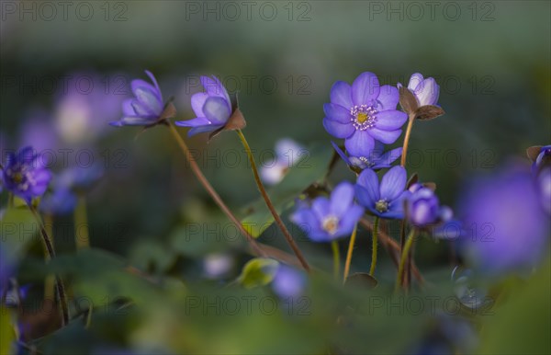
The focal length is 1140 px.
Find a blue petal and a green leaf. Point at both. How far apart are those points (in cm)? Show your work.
Blue petal: at (393, 183), depth ≈ 33.7 cm
Green leaf: at (289, 188), depth ≈ 40.0 cm
Difference in the image plane ≈ 3.0 cm
Depth difference = 40.0 − 33.7 = 6.3 cm
Straight-line distance = √(difference in the image plane² + depth difference²) = √(3.0² + 6.3²) = 7.0 cm
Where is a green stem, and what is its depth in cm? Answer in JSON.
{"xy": [271, 205], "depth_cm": 35.0}
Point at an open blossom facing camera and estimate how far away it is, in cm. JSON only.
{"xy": [364, 114], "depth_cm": 36.5}
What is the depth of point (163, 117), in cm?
36.4
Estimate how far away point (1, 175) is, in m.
0.359
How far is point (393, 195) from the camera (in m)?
0.336
